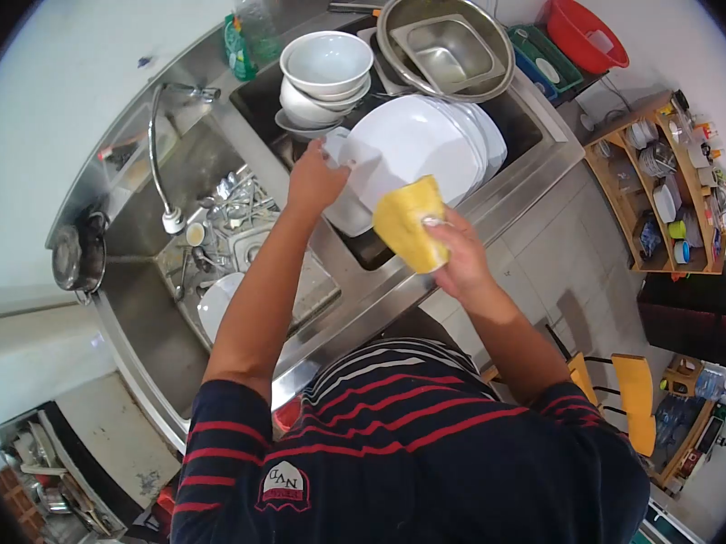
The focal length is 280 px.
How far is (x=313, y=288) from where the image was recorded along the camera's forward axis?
2.477ft

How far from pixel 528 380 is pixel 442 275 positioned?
0.651ft

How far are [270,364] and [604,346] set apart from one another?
86.04 inches

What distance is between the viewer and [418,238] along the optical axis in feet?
0.996

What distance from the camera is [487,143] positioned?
21.05 inches

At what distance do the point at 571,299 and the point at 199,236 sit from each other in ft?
6.279

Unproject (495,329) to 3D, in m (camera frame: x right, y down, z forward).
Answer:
(0.171, 0.073, 0.326)

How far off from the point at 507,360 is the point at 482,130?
0.490 metres

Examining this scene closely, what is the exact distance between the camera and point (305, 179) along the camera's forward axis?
35.7cm

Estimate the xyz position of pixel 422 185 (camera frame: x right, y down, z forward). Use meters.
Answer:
(0.062, -0.091, 0.280)

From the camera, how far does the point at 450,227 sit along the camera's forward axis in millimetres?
291

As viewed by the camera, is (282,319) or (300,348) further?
(300,348)

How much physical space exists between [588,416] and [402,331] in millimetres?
516

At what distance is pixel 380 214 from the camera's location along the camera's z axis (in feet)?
1.080

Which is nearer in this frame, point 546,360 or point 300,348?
point 546,360

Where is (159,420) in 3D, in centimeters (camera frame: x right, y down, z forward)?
(-48.6, 34.5, 45.8)

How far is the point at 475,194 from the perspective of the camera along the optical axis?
1.529ft

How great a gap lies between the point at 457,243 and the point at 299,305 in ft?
1.844

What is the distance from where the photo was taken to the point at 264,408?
0.977 feet

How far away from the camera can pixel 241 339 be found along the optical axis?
30.4 cm
